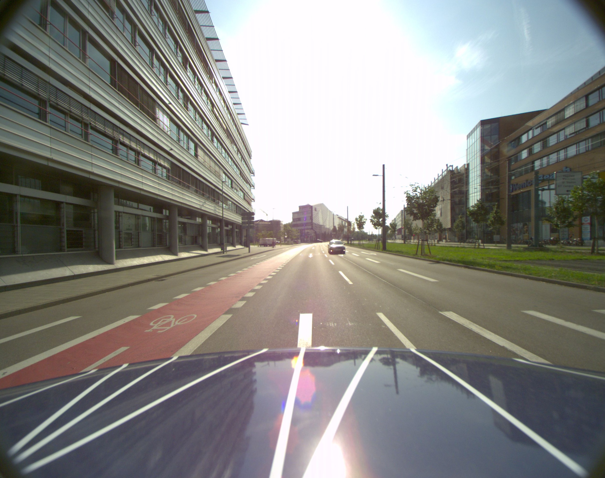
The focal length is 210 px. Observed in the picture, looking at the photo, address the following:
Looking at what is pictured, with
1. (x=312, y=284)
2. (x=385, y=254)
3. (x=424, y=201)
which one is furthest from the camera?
(x=385, y=254)

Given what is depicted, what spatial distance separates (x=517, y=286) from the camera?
21.4 feet

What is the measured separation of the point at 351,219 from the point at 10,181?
157ft

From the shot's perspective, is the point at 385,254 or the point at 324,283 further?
the point at 385,254

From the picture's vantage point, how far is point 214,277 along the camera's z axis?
1036 cm

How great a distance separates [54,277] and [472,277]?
52.5 ft

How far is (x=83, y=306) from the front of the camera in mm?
6076

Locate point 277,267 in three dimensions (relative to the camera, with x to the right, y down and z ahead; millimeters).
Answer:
(-1653, 1662, 13628)

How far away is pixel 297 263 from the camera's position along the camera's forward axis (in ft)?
50.7

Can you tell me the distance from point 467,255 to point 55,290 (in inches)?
1039

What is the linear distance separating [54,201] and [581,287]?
18297 millimetres

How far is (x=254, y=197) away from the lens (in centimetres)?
5204

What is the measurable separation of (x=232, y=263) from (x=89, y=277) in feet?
27.4

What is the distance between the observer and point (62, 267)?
8651 millimetres

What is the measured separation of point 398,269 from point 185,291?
9.68m

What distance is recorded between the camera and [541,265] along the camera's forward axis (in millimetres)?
12093

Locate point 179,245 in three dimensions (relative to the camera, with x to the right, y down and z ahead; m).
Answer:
(-10.88, 0.35, 18.63)

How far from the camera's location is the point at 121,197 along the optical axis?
12.3 meters

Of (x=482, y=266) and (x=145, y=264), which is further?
(x=145, y=264)

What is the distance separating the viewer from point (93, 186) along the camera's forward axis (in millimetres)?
10091

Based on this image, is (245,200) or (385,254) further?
(245,200)

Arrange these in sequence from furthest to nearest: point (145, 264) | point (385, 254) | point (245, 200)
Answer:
point (245, 200) > point (385, 254) > point (145, 264)

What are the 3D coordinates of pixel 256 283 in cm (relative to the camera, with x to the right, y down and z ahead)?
(-194, 173, 867)
